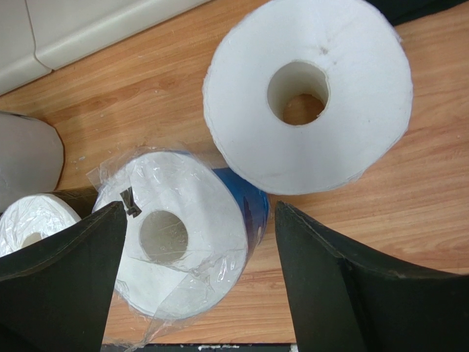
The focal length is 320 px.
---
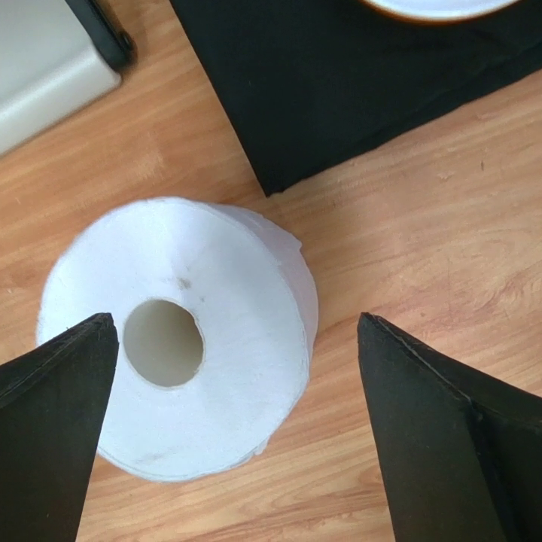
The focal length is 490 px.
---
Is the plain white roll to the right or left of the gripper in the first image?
Right.
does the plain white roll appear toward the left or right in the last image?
Left.
